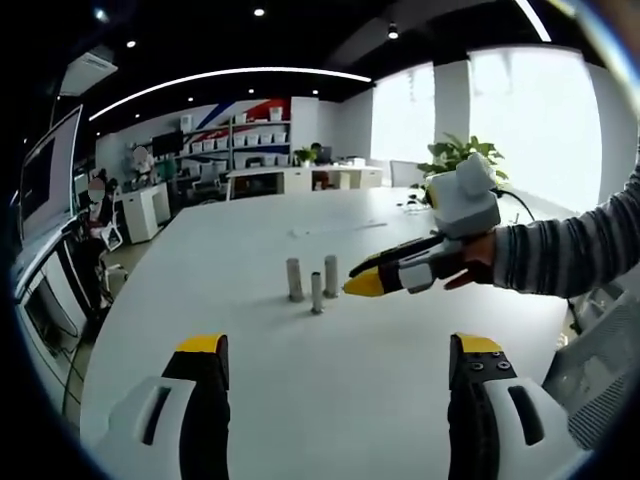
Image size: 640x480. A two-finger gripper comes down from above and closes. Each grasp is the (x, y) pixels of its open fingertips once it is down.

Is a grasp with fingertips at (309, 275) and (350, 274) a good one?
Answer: Yes

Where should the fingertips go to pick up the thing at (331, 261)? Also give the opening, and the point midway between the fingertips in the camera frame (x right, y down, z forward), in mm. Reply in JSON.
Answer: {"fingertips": [[316, 271], [346, 280]], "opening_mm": 51, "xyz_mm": [-3, 47, 315]}

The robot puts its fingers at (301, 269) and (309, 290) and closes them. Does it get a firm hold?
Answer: No

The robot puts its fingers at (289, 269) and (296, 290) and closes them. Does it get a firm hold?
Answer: Yes

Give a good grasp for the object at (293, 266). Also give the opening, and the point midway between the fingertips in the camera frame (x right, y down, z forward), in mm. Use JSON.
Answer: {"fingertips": [[280, 280], [308, 278]], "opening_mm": 40, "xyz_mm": [-57, 52, 303]}

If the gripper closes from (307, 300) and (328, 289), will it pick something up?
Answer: Yes

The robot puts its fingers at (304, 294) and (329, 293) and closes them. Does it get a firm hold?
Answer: Yes

